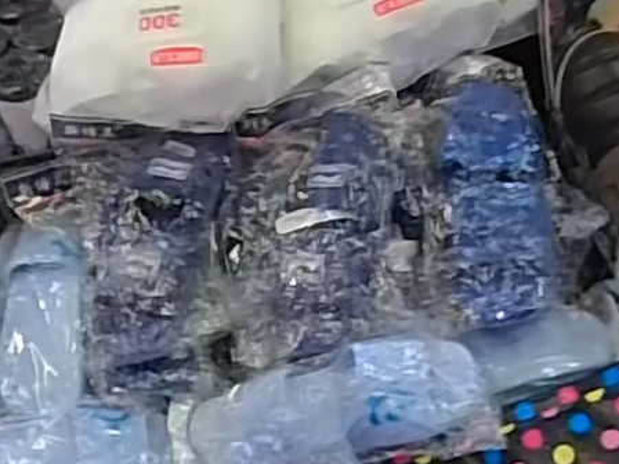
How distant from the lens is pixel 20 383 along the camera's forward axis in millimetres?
895

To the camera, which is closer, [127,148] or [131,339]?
[131,339]

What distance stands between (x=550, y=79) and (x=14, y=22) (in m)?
0.706

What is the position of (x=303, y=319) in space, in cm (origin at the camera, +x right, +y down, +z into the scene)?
(-0.6, 9.1, 86.3)

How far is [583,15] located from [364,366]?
536 millimetres

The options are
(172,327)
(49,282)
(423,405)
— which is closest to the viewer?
(423,405)

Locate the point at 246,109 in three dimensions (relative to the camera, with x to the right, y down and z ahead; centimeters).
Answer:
(-7.5, -14.5, 98.5)

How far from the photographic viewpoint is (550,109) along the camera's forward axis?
1.057m

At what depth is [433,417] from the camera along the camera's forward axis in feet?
2.537

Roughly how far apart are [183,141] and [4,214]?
24.7 cm

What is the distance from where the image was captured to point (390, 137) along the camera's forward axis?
96.6cm

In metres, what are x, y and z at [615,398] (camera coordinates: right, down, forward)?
(0.270, 0.147, 0.742)

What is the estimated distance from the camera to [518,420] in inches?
30.97

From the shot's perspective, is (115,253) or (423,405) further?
(115,253)

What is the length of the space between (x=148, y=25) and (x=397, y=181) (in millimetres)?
341

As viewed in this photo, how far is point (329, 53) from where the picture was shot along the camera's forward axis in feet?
3.215

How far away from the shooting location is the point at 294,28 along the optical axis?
1010mm

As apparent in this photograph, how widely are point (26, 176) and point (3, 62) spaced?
5.81 inches

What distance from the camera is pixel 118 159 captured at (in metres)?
0.990

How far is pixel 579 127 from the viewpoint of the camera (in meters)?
1.009

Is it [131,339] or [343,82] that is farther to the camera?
[343,82]

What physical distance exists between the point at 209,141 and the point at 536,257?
409 millimetres

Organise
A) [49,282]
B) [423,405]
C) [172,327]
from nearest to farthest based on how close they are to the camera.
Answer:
1. [423,405]
2. [172,327]
3. [49,282]
